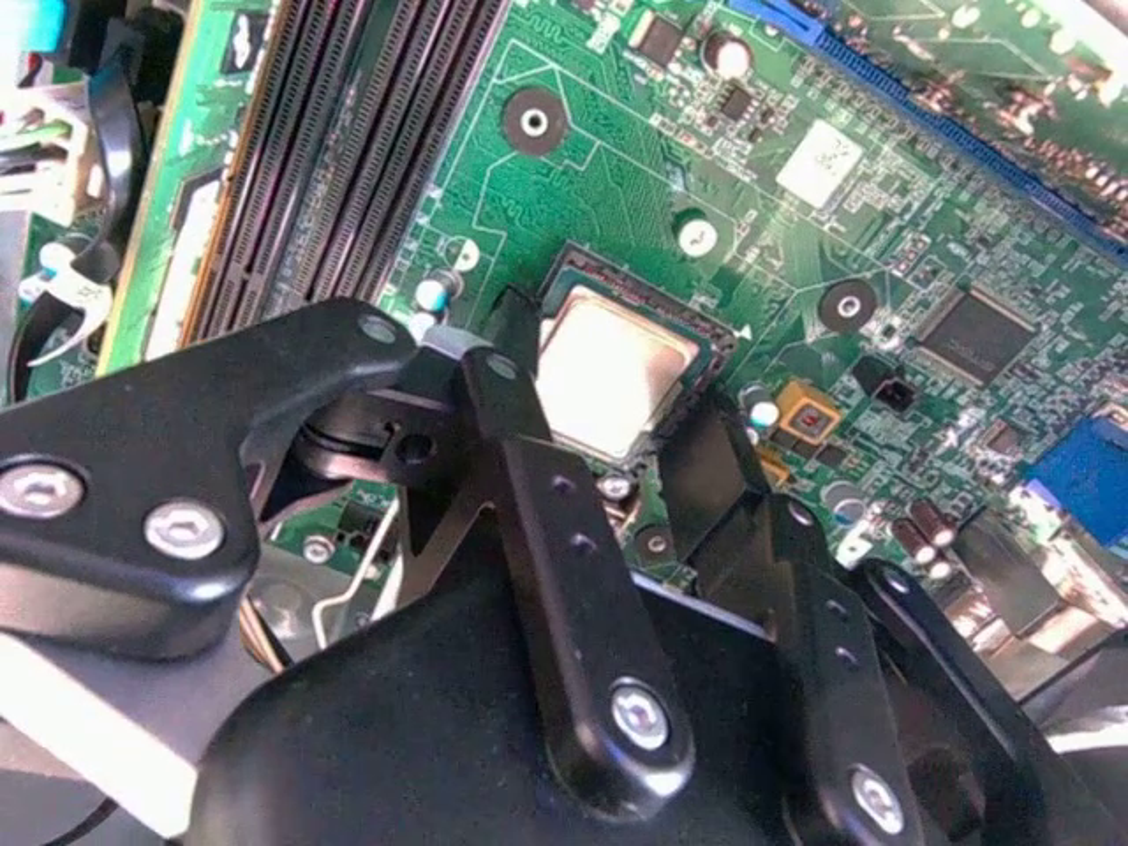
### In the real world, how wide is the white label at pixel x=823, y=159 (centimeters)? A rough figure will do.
Just about 1 cm.

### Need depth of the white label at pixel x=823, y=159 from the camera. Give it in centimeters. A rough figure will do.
Looks like 13 cm.

